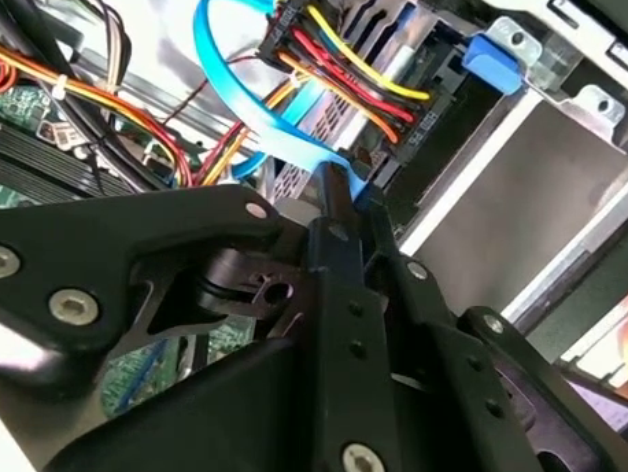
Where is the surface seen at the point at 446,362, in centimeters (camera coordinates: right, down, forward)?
(2.2, 2.1, 9.2)

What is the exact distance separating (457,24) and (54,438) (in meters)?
0.145

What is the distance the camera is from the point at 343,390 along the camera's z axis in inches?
2.92

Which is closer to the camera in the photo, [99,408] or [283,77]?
[99,408]

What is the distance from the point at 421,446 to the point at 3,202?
1.043ft

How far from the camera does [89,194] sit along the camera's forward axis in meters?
0.313

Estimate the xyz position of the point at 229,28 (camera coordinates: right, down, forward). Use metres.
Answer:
(-0.046, -0.113, 0.293)

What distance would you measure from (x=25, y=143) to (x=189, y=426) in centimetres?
28.0

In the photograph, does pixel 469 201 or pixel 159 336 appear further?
pixel 469 201

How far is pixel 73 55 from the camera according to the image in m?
0.290

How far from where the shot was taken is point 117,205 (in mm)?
92

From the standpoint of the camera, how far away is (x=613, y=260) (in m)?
0.172

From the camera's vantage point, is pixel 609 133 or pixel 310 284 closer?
pixel 310 284

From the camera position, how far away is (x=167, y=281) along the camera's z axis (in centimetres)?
9.8

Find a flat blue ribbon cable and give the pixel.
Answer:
(226, 83)

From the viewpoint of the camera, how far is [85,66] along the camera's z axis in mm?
294

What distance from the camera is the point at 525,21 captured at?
0.489 feet

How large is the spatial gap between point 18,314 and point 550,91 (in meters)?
0.153
